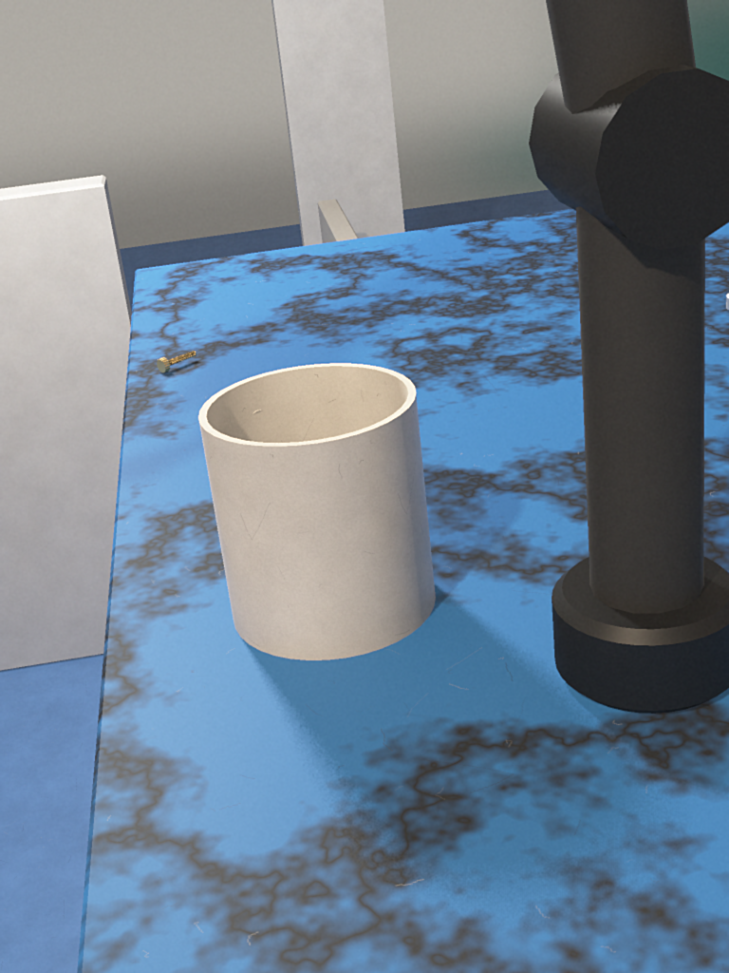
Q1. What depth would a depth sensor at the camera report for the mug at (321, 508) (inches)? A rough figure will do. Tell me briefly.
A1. Estimated at 19 inches.

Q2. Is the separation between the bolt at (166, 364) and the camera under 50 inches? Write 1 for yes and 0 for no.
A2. 1

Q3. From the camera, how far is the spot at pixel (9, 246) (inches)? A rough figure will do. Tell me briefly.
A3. Close to 75 inches.

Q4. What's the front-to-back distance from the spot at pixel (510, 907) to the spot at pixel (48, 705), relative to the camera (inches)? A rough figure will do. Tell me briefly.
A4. Looks like 67 inches.

